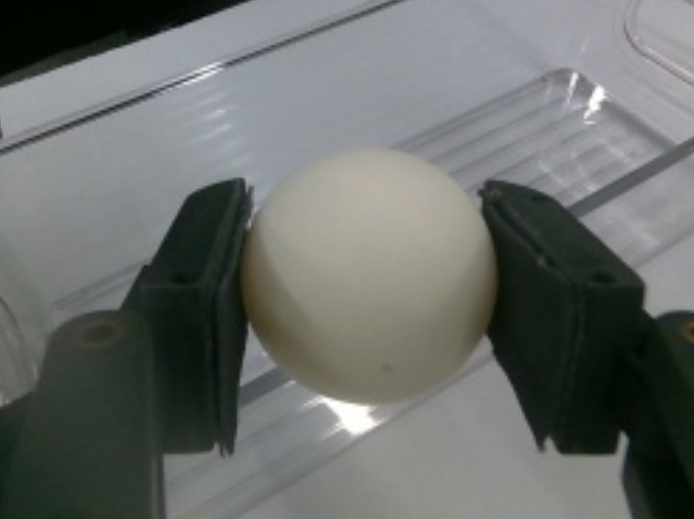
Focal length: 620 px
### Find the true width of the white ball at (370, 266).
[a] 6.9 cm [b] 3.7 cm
[b]

